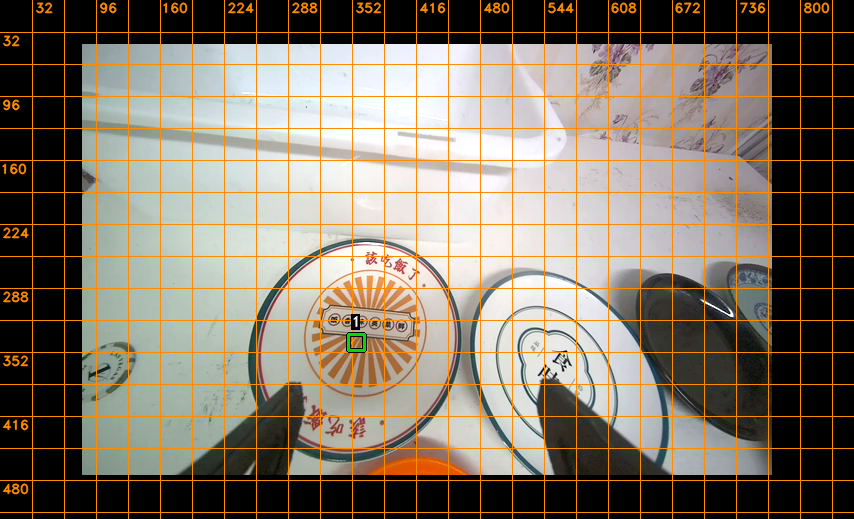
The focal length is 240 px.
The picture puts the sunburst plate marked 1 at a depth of 21.8 centimetres.
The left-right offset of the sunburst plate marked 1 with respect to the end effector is 5.7 centimetres to the left.
